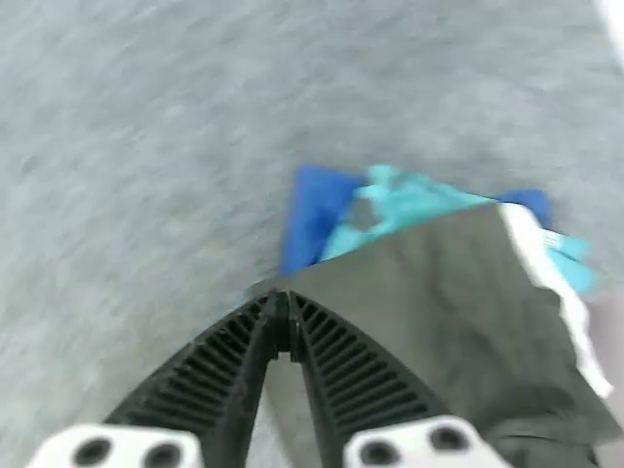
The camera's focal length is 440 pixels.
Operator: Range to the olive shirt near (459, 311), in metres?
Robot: 0.239 m
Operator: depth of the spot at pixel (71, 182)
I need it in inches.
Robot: 10.2 in
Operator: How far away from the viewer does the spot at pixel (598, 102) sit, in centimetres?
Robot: 30.5 cm
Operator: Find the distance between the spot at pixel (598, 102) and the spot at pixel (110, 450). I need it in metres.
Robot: 0.351 m
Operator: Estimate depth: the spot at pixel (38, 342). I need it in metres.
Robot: 0.267 m
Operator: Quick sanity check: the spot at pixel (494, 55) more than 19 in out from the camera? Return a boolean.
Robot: false
